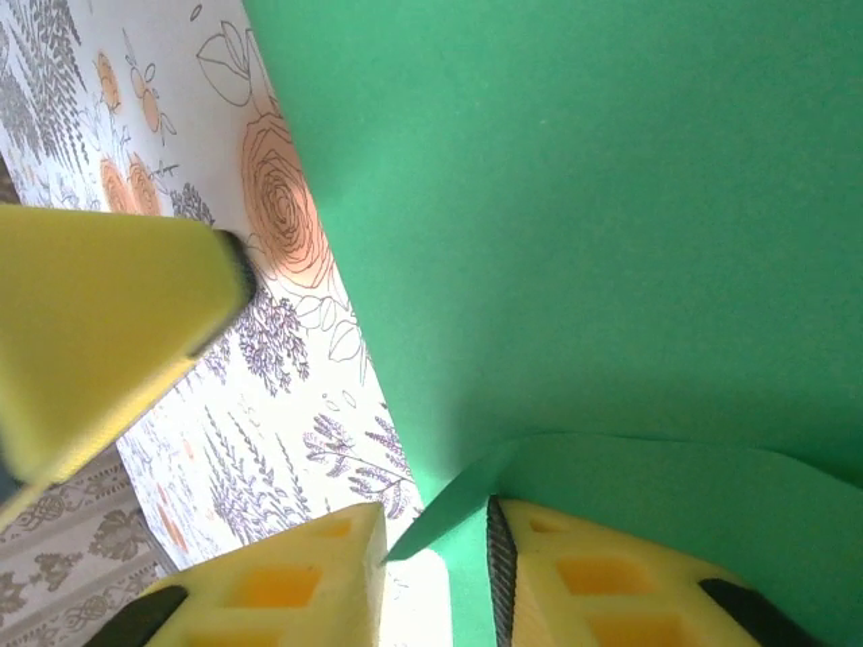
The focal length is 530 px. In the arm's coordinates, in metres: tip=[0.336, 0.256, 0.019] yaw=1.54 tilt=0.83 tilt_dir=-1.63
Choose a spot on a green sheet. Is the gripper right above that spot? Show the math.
Green sheet: at (591, 202)
Spot straight below the gripper: (442, 523)
Offset right in the picture ≈ 0.019 m
Offset up in the picture ≈ 0.058 m
Picture right, in the arm's axes = (cos(yaw), sin(yaw)) = (cos(1.54), sin(1.54)) = (0.031, 1.000)
Picture up, in the arm's axes = (-sin(yaw), cos(yaw)) = (-1.000, 0.031)
Move = offset right × picture right + offset up × picture up = 0.019 × (0.031, 1.000) + 0.058 × (-1.000, 0.031) = (-0.057, 0.021) m
Target = tip + move = (0.336, 0.256) + (-0.057, 0.021) = (0.279, 0.277) m
Length of the move = √((-0.057)² + 0.021²) = 0.061 m
Lined up (within 0.02 m)? 0.061 ≥ 0.02, so no
